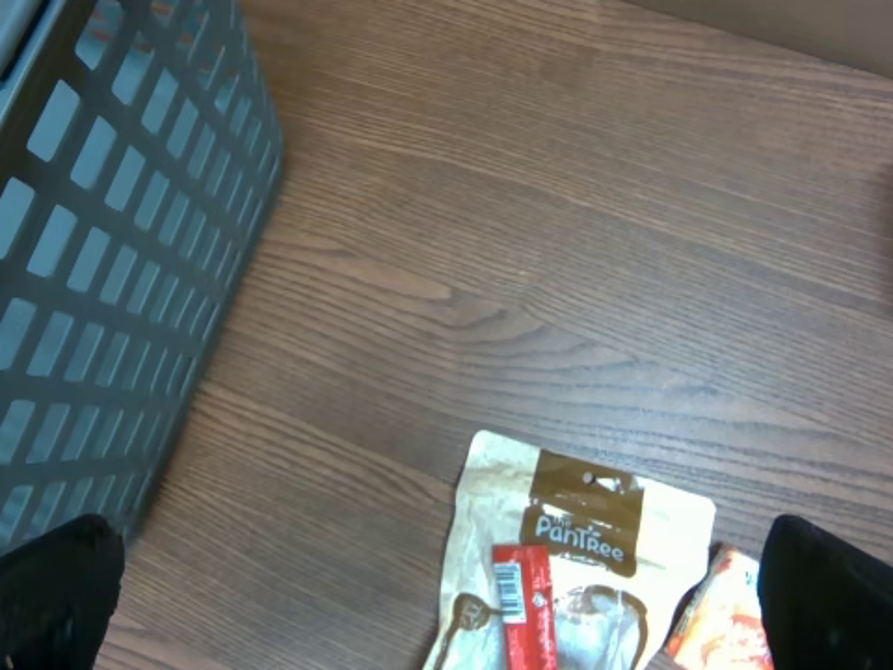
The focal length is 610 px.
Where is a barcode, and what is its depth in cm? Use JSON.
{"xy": [508, 574], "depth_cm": 35.7}
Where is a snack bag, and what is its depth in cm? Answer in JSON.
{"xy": [620, 527], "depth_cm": 36.9}
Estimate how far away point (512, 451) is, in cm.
39.5
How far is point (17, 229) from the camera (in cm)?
20.3
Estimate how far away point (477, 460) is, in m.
0.395
